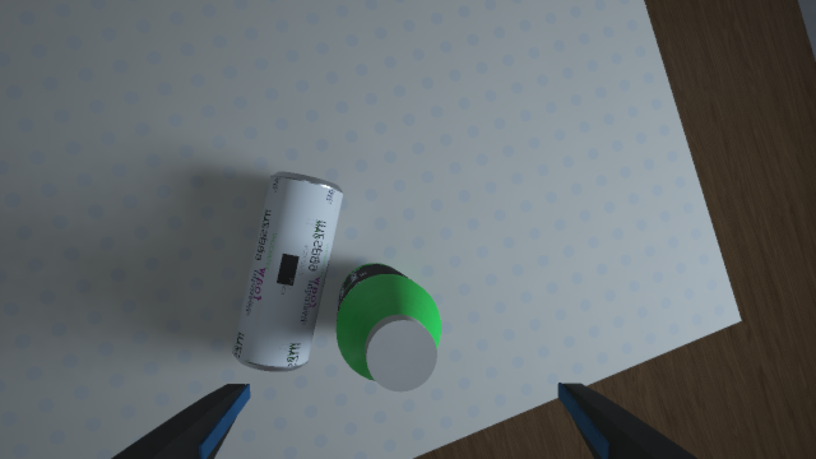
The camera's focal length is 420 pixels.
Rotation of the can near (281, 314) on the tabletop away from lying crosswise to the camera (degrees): 78 deg
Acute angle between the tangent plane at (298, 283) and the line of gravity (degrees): 66 deg
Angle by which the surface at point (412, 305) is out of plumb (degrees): 25 deg
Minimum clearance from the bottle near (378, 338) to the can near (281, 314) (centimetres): 1.3 centimeters
